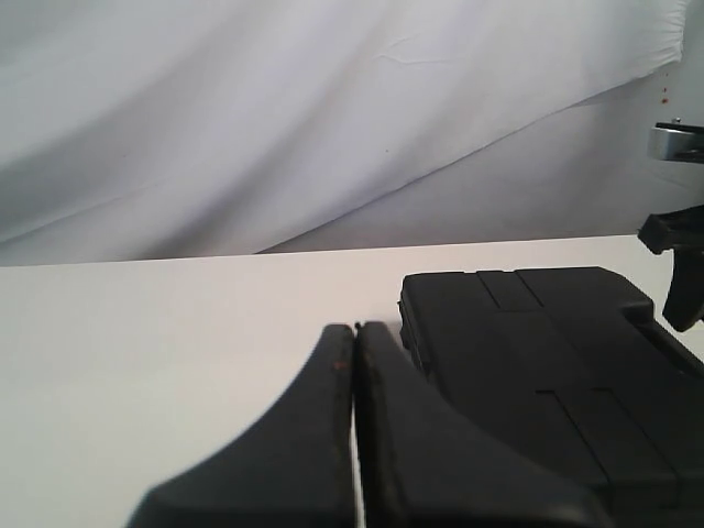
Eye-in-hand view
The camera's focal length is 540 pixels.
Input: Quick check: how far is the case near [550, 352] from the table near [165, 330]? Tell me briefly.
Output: About 36.6 centimeters.
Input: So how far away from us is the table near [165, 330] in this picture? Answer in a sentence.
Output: I'd estimate 54.8 centimeters.
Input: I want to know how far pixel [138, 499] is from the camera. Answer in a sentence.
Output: That's 35.7 centimeters.
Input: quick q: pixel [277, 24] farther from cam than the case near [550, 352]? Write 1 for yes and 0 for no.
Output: 1
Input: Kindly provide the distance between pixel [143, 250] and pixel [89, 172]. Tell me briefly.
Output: ~15.9 centimeters
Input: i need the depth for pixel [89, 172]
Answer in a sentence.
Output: The camera is 89.8 centimeters from pixel [89, 172].
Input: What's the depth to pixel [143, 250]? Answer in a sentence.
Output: I'd say 96.6 centimeters.
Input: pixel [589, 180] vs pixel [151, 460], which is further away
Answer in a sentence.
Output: Pixel [589, 180], it's more distant.
